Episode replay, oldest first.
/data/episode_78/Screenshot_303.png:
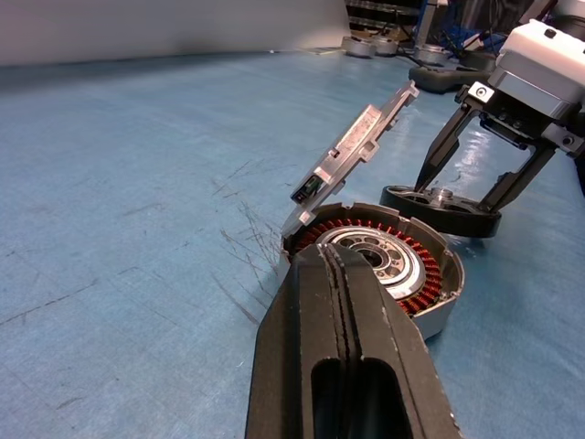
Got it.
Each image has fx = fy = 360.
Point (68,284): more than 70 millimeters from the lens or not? Yes.
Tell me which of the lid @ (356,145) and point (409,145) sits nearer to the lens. lid @ (356,145)
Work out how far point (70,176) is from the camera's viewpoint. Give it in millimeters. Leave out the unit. 270
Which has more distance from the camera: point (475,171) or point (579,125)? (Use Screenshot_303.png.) point (475,171)
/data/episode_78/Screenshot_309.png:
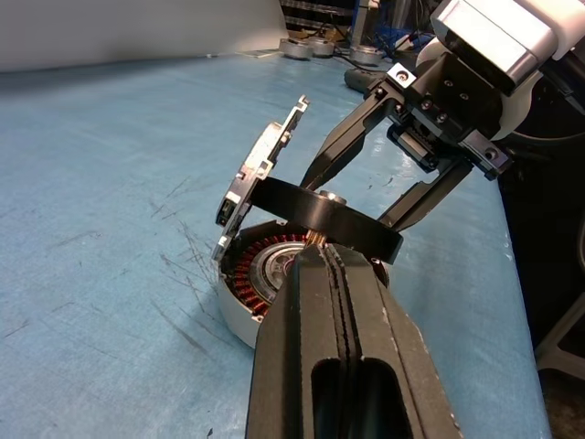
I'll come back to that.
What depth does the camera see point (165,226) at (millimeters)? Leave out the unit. 265
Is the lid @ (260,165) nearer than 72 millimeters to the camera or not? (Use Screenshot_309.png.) No.
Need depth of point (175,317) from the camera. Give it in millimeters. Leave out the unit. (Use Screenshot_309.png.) 197
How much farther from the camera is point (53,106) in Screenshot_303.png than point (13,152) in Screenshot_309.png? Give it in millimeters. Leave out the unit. 59
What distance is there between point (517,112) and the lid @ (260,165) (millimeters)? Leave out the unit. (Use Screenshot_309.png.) 136
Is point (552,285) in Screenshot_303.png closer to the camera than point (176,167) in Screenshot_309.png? Yes.
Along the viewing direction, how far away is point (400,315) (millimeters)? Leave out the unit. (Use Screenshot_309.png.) 71
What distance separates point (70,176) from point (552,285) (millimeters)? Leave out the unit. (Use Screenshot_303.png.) 347
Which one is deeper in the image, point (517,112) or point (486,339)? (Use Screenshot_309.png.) point (486,339)
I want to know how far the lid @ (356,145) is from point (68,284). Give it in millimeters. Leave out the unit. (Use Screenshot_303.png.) 159
